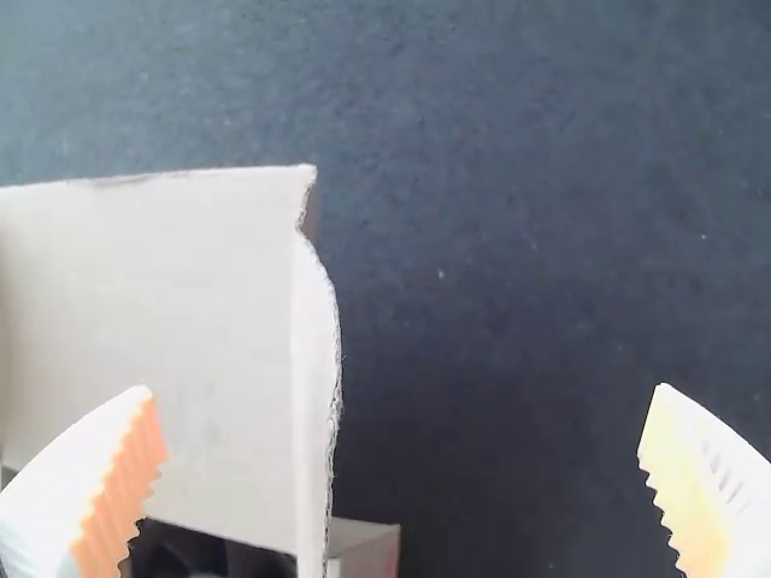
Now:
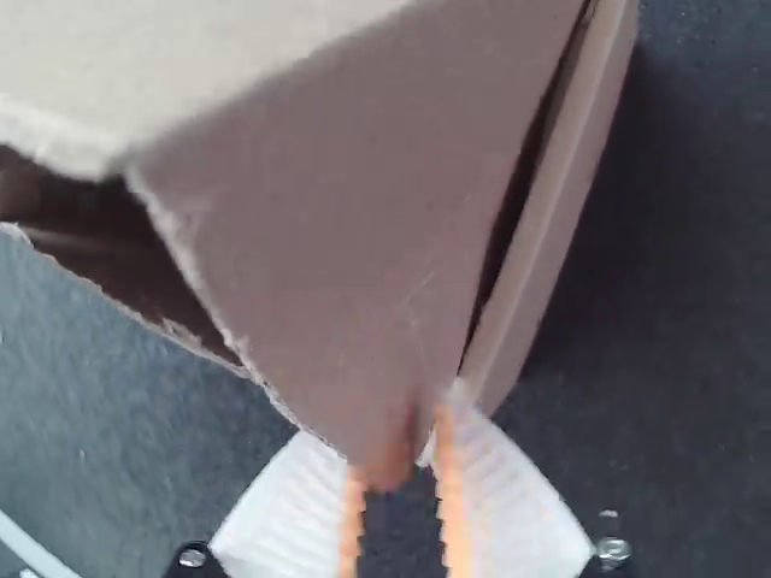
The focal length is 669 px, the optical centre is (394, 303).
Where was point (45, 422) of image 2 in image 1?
out of view
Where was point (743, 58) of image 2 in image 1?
[508, 557]
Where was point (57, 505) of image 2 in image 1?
out of view
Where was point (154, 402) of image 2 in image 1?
out of view
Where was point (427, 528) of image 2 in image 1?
out of view
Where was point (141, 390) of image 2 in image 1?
out of view
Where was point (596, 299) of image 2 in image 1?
out of view
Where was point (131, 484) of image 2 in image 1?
out of view
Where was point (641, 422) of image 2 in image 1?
out of view
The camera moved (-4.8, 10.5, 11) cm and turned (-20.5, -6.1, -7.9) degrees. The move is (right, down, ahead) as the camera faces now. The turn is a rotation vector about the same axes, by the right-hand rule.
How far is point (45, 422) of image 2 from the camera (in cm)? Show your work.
Match in image 1: out of view, so can't triangulate
Estimated depth ≈ 30.6 cm
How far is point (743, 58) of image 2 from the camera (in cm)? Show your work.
Match in image 1: (508, 557)
Lens distortion: too large to triangulate
Estimated depth ≈ 18.3 cm
